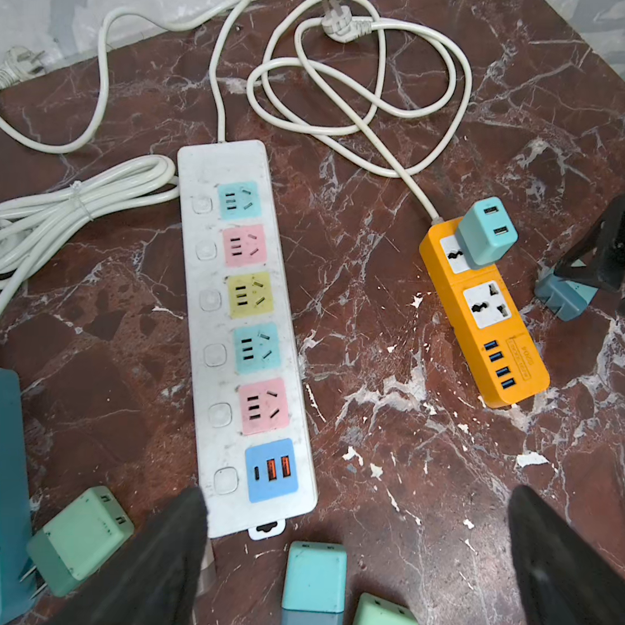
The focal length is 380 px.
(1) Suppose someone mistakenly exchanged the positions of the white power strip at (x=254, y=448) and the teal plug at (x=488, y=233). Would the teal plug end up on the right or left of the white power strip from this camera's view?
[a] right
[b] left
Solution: [b] left
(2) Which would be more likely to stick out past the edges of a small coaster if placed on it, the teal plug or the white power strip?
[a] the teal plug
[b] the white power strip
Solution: [b] the white power strip
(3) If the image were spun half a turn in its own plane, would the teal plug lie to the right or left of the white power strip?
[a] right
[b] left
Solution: [b] left
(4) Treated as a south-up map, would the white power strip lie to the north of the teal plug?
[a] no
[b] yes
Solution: [b] yes
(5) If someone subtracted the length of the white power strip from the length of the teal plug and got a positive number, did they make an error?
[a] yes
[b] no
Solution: [a] yes
